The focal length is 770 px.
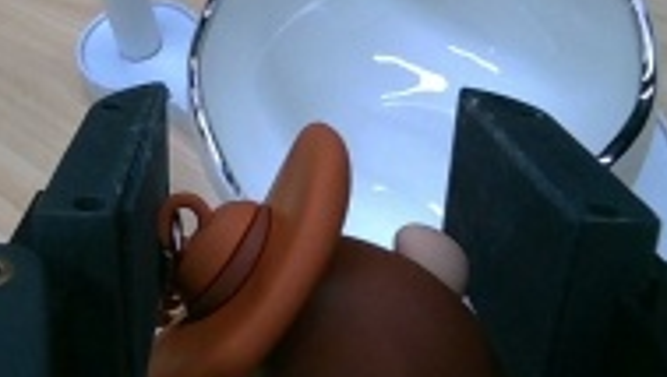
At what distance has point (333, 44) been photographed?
276mm

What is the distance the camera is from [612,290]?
8.0cm

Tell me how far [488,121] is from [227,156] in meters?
0.135

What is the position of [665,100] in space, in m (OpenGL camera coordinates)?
(0.132, 0.036, -0.322)

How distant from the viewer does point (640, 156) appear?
0.693 ft

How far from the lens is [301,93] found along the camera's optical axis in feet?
0.874

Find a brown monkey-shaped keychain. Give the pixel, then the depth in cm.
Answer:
(333, 318), 9.2 cm

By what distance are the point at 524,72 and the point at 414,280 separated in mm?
193

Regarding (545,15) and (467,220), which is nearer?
(467,220)

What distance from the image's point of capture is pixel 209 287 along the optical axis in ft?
0.299

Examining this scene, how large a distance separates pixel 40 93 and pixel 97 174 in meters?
0.284

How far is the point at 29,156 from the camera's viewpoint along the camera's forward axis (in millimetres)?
319

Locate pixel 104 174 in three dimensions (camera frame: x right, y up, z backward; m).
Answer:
(-0.025, 0.002, -0.080)

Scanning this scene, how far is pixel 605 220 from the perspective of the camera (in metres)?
0.077

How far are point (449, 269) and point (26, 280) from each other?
56 millimetres

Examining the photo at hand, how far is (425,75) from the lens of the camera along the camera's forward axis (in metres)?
0.279

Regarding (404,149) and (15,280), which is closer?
(15,280)

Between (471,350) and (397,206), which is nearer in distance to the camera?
(471,350)
